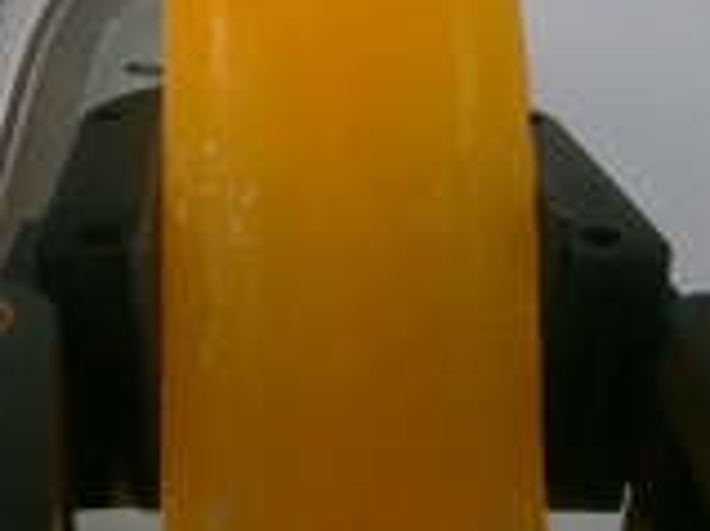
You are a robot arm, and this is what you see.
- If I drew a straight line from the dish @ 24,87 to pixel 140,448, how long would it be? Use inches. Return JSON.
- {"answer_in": 4.5}
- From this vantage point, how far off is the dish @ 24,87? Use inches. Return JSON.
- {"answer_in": 6.9}
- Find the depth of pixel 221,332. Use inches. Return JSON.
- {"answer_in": 3.2}
